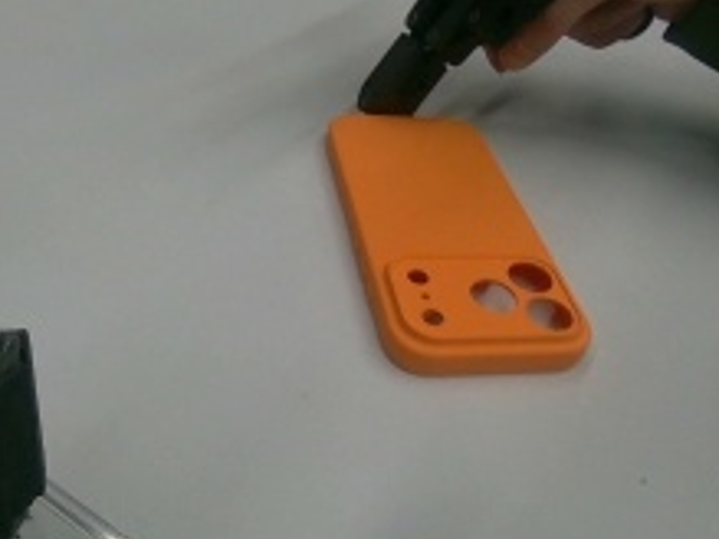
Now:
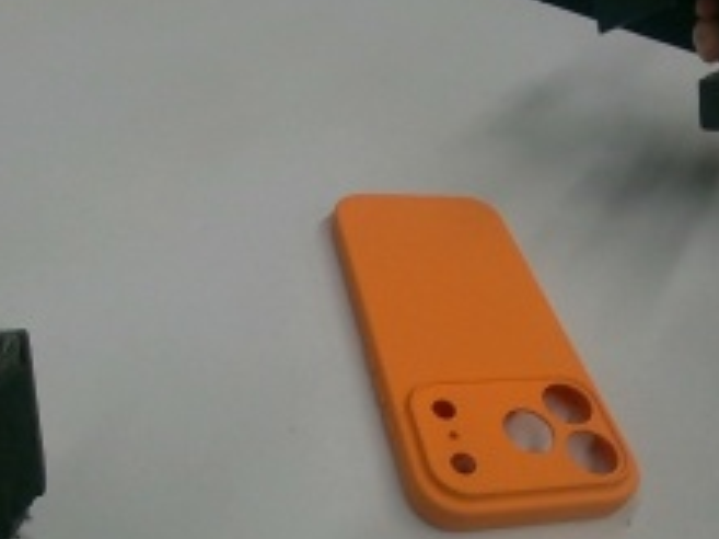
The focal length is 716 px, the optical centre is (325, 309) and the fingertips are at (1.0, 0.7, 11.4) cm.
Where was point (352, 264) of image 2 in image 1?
[343, 170]
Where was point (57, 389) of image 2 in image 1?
[67, 367]
